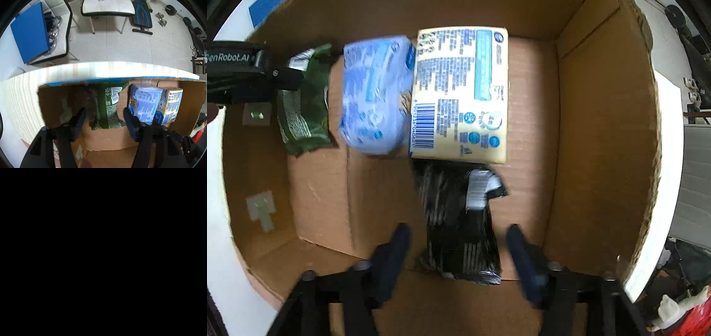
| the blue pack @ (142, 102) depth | 0.133 m. |
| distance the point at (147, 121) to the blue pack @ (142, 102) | 0.054 m. |
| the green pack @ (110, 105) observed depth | 0.112 m. |
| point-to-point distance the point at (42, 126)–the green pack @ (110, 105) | 0.265 m. |
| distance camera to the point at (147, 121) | 0.143 m. |
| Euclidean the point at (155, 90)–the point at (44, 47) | 0.599 m. |
